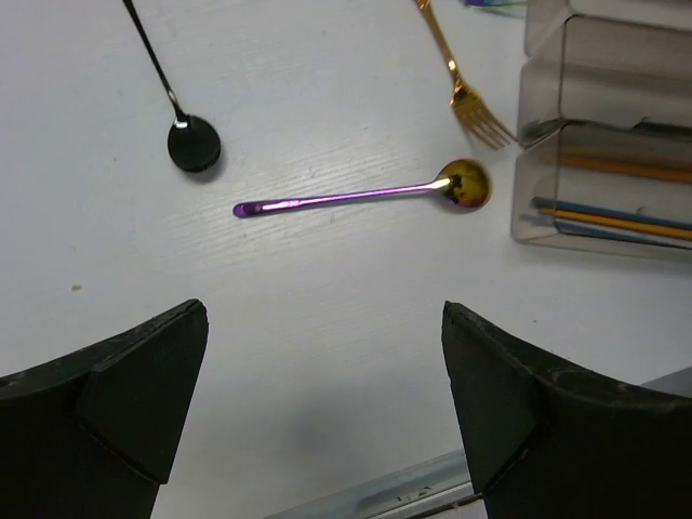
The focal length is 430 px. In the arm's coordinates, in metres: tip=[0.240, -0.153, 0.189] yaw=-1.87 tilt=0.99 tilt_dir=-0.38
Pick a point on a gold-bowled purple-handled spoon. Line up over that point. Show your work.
Gold-bowled purple-handled spoon: at (462, 181)
Spot straight below the gripper: (306, 308)
Offset right in the image ~ 0.121 m
Offset up in the image ~ 0.099 m
Image right, in the arm's axes = (cos(yaw), sin(yaw)) = (cos(-1.87), sin(-1.87)) = (-0.295, -0.956)
Image up, in the arm's axes = (-sin(yaw), cos(yaw)) = (0.956, -0.295)
Move = offset right * image right + offset up * image up = 0.121 * (-0.295, -0.956) + 0.099 * (0.956, -0.295) = (0.059, -0.145) m
Target = tip + move = (0.240, -0.153) + (0.059, -0.145) = (0.299, -0.298) m
Length of the move = sqrt(0.059**2 + (-0.145)**2) = 0.157 m
Lined up to begin with (within 0.02 m)? 0.157 >= 0.02, so no
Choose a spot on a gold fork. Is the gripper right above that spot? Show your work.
Gold fork: at (471, 112)
Spot straight below the gripper: (306, 308)
Offset right in the image ~ 0.133 m
Offset up in the image ~ 0.158 m
Image right, in the arm's axes = (cos(yaw), sin(yaw)) = (cos(-1.87), sin(-1.87)) = (-0.295, -0.956)
Image up, in the arm's axes = (-sin(yaw), cos(yaw)) = (0.956, -0.295)
Move = offset right * image right + offset up * image up = 0.133 * (-0.295, -0.956) + 0.158 * (0.956, -0.295) = (0.112, -0.174) m
Target = tip + move = (0.240, -0.153) + (0.112, -0.174) = (0.352, -0.327) m
Length of the move = sqrt(0.112**2 + (-0.174)**2) = 0.207 m
Lined up (within 0.02 m)? 0.207 >= 0.02, so no
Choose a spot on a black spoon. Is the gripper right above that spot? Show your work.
Black spoon: at (193, 137)
Spot straight below the gripper: (306, 308)
Offset right in the image ~ -0.086 m
Offset up in the image ~ 0.126 m
Image right, in the arm's axes = (cos(yaw), sin(yaw)) = (cos(-1.87), sin(-1.87)) = (-0.295, -0.956)
Image up, in the arm's axes = (-sin(yaw), cos(yaw)) = (0.956, -0.295)
Move = offset right * image right + offset up * image up = -0.086 * (-0.295, -0.956) + 0.126 * (0.956, -0.295) = (0.146, 0.045) m
Target = tip + move = (0.240, -0.153) + (0.146, 0.045) = (0.386, -0.108) m
Length of the move = sqrt(0.146**2 + 0.045**2) = 0.153 m
Lined up (within 0.02 m)? 0.153 >= 0.02, so no
